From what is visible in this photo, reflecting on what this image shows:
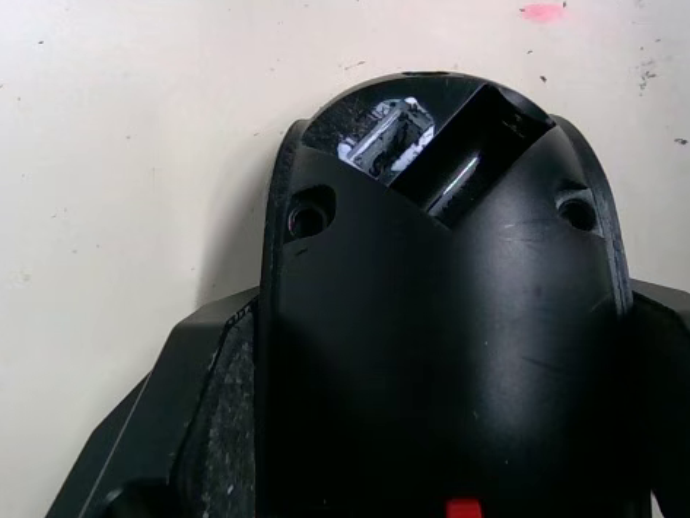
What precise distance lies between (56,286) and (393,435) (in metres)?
0.074

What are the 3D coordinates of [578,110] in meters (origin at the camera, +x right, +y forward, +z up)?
(0.049, 0.118, 0.032)

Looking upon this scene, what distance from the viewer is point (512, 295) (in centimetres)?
8.1

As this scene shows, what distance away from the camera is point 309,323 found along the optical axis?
81 mm

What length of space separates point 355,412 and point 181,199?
6.2 cm

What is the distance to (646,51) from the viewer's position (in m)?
0.121

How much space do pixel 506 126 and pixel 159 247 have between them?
0.228 ft

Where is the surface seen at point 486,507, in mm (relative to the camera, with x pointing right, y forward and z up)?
(18, 73, -32)

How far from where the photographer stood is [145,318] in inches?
4.33

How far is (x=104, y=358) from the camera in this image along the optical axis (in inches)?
4.26

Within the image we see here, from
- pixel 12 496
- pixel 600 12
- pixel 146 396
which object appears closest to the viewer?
pixel 146 396

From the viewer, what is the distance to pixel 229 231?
114 mm

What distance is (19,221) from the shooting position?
0.119 m

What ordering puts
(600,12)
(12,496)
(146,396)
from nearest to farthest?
(146,396)
(12,496)
(600,12)

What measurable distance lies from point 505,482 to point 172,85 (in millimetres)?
103

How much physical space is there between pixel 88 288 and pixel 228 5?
0.071 m

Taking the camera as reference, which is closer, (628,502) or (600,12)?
(628,502)

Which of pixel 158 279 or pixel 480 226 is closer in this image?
pixel 480 226

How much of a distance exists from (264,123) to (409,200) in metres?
0.048

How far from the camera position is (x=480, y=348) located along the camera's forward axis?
0.259 feet

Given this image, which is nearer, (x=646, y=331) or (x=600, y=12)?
(x=646, y=331)

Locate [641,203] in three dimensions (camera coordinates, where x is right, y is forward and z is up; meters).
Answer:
(0.059, 0.110, 0.011)

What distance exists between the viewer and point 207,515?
6.3 cm
